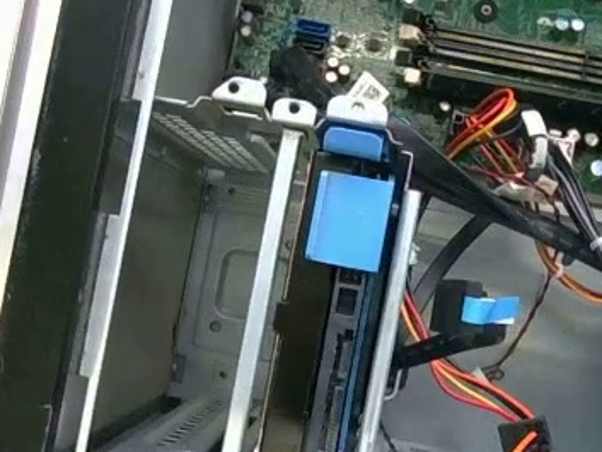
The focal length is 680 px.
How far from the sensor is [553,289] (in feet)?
1.106

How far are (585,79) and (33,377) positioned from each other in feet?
0.885

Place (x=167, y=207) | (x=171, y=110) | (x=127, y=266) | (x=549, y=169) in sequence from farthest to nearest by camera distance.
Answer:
(x=167, y=207)
(x=549, y=169)
(x=127, y=266)
(x=171, y=110)

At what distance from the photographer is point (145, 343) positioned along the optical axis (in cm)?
29.4

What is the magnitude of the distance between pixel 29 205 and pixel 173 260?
13.8 cm

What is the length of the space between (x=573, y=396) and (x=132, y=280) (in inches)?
8.86

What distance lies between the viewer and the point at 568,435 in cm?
33.1

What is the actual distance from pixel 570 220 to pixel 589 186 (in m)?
0.048

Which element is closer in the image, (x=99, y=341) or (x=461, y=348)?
(x=99, y=341)

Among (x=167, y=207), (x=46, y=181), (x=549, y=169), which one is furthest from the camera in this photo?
(x=167, y=207)

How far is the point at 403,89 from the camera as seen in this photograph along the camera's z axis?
334 mm

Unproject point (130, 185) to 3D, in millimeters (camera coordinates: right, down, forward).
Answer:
(-46, -11, 191)

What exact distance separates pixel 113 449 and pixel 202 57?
0.161 m

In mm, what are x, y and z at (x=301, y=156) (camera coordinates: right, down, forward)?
(0, -21, 205)

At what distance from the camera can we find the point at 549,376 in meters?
0.335

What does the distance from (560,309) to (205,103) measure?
0.223 m

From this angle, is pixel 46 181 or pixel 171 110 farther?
pixel 171 110

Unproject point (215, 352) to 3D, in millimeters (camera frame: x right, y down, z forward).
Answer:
(-43, 65, 351)

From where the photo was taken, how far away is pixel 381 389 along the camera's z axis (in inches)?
7.83

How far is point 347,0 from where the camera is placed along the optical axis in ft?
1.119

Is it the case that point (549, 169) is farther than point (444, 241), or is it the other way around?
point (444, 241)

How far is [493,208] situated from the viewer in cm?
27.2

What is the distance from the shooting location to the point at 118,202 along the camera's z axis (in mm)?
190
